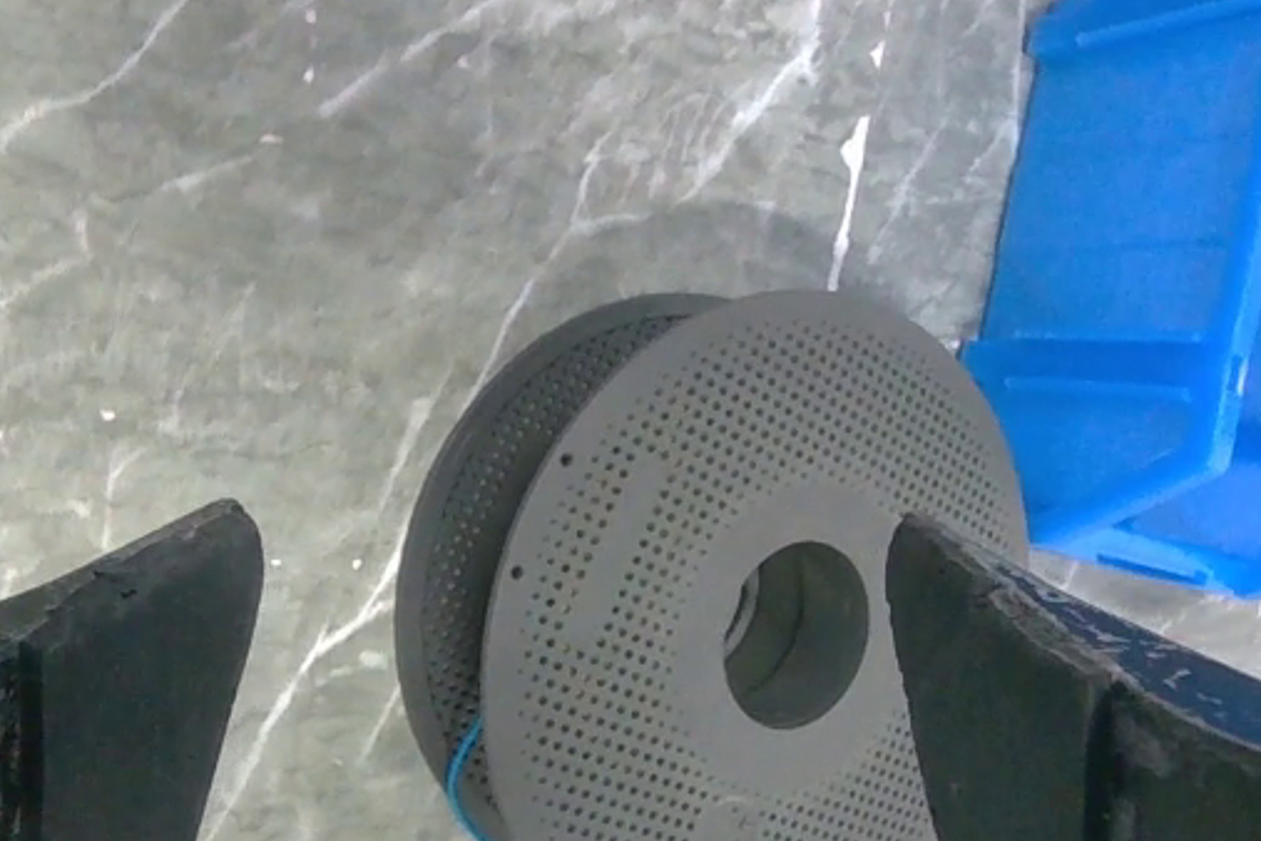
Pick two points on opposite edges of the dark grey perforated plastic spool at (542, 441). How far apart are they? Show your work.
Physical span ~ 13.6 cm
Edge pixels: (401, 686), (624, 301)
Span in the image = sqrt((624 - 401)**2 + (686 - 301)**2) = 445 px
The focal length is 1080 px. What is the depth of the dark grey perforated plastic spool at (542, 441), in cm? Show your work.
Depth = focal length * physical span / span in the image = 1080 * 13.6 / 445 = 33.0 cm
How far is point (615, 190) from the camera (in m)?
0.344
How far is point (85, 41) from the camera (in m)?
0.263
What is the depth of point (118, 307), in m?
0.272
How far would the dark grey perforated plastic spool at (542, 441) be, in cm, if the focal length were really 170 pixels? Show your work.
Depth = focal length * physical span / span in the image = 170 * 13.6 / 445 = 5.2 cm
